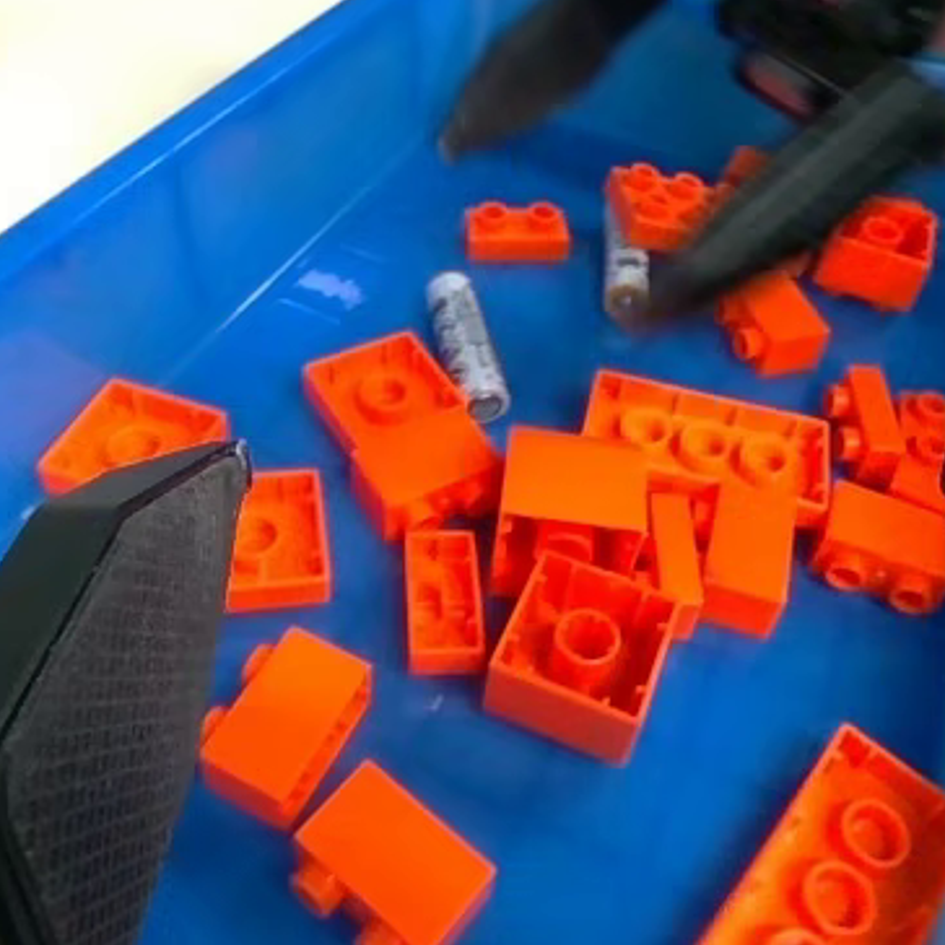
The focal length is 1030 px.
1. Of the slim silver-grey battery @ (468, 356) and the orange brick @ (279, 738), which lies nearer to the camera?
The orange brick.
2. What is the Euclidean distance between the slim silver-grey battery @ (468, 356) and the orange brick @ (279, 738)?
Roughly 11.0 centimeters.
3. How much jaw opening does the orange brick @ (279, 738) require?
Roughly 2.1 centimeters.
